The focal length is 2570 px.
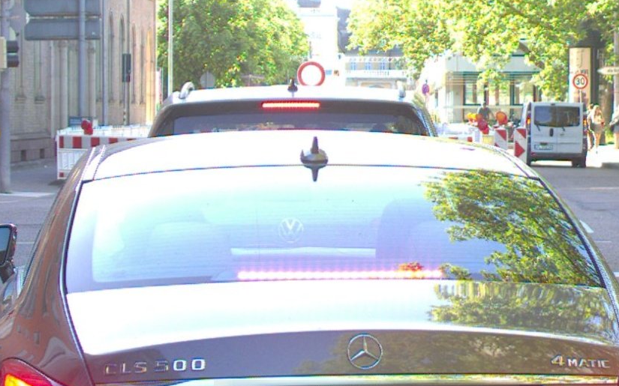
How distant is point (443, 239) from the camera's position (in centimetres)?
651

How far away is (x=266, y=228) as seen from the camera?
18.9 feet

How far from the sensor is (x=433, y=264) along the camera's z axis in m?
6.77

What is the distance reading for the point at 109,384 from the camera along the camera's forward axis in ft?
18.4

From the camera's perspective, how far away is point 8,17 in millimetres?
56982

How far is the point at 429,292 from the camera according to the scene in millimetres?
6123

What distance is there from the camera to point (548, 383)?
5781 mm
